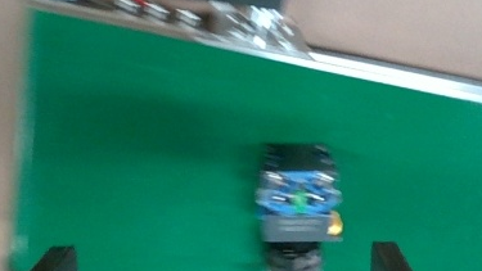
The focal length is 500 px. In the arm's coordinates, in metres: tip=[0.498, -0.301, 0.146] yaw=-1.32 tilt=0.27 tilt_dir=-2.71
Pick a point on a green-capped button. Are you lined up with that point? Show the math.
Green-capped button: pixel (297, 224)
Going straight down, the gripper lands at: (227, 131)
Gap right in the image ~ 0.033 m
Gap up in the image ~ -0.045 m
Image right, in the arm's axes = (cos(yaw), sin(yaw)) = (cos(-1.32), sin(-1.32)) = (0.248, -0.969)
Image up, in the arm's axes = (-sin(yaw), cos(yaw)) = (0.969, 0.248)
Move = gap right * image right + gap up * image up = 0.033 * (0.248, -0.969) + (-0.045) * (0.969, 0.248) = (-0.035, -0.043) m
Target = tip + move = (0.498, -0.301) + (-0.035, -0.043) = (0.463, -0.344) m
Length of the move = sqrt((-0.035)**2 + (-0.043)**2) = 0.055 m
Lined up (within 0.02 m)? 0.055 >= 0.02, so no
